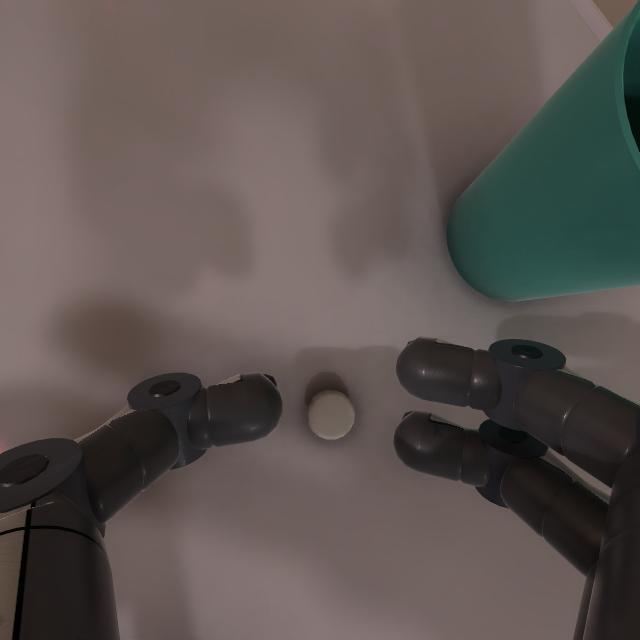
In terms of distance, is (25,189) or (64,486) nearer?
(64,486)

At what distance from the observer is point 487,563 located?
155mm

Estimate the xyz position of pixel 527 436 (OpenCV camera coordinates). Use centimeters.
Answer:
(5.2, 2.9, 10.0)

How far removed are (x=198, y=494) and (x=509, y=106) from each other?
0.679ft

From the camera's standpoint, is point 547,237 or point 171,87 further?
point 171,87

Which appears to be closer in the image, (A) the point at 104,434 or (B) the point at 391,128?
(A) the point at 104,434

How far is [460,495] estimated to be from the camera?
157 mm

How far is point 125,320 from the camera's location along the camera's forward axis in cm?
14.6

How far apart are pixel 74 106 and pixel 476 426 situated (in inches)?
7.85

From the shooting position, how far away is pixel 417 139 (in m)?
0.172

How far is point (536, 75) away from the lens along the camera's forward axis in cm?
18.4

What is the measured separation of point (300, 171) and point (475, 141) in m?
0.079

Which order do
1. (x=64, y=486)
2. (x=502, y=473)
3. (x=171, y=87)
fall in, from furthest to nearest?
(x=171, y=87), (x=502, y=473), (x=64, y=486)

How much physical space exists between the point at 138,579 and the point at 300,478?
0.064 metres

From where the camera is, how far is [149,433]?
91mm

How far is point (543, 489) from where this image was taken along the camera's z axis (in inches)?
3.41

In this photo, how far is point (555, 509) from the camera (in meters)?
0.083

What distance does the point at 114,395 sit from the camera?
143mm

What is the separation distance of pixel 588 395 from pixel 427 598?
118mm

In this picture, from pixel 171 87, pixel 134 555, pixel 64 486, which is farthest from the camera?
pixel 171 87

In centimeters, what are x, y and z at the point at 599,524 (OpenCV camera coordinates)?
(5.4, 3.9, 7.7)

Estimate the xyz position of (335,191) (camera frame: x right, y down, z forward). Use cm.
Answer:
(0.6, -5.2, 16.4)
